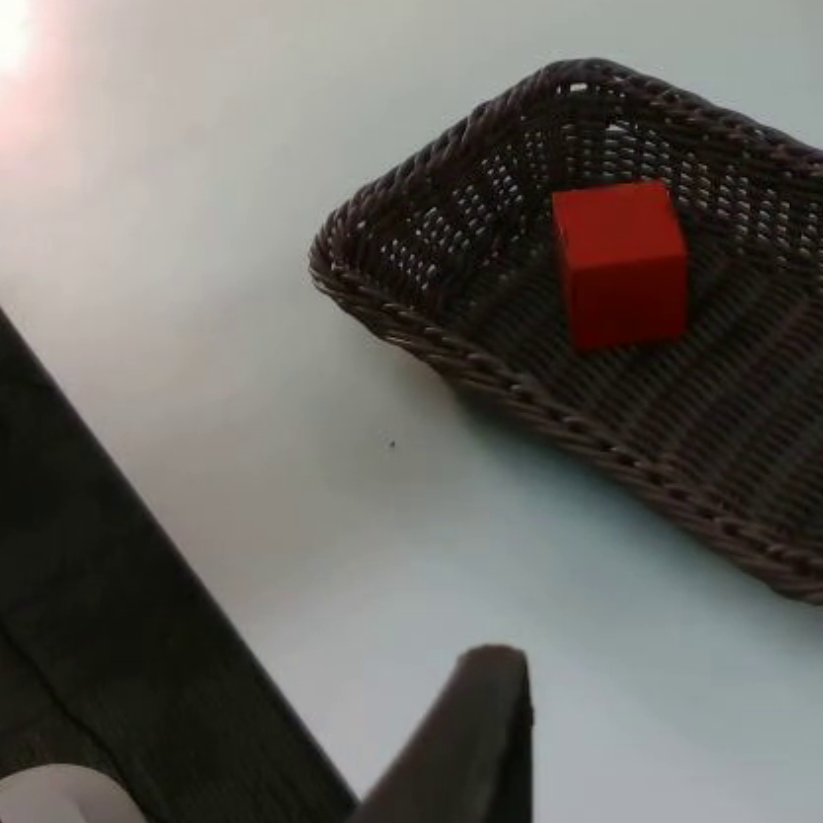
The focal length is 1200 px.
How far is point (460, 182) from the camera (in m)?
0.56
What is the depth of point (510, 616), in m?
0.45
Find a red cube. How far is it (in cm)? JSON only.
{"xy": [622, 265], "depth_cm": 48.9}
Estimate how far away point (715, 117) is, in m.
0.55
